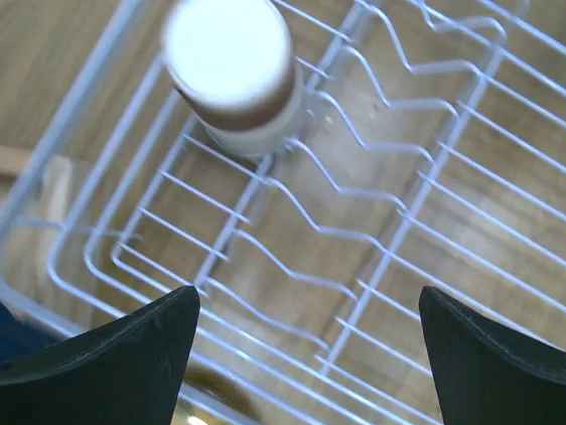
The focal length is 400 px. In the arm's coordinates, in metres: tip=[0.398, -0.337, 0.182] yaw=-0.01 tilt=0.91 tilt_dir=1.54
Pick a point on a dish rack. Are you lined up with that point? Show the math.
Dish rack: pixel (464, 160)
Going straight down, the gripper lands at: (312, 278)
Gap right in the image ≈ 0.121 m
Gap up in the image ≈ 0.091 m
Image right, in the arm's axes = (cos(yaw), sin(yaw)) = (cos(-0.01), sin(-0.01)) = (1.000, -0.010)
Image up, in the arm's axes = (-sin(yaw), cos(yaw)) = (0.010, 1.000)
Move = gap right * image right + gap up * image up = 0.121 * (1.000, -0.010) + 0.091 * (0.010, 1.000) = (0.122, 0.090) m
Target = tip + move = (0.398, -0.337) + (0.122, 0.090) = (0.520, -0.247) m
Length of the move = sqrt(0.122^2 + 0.090^2) = 0.152 m
Lined up (within 0.02 m)? 0.152 >= 0.02, so no
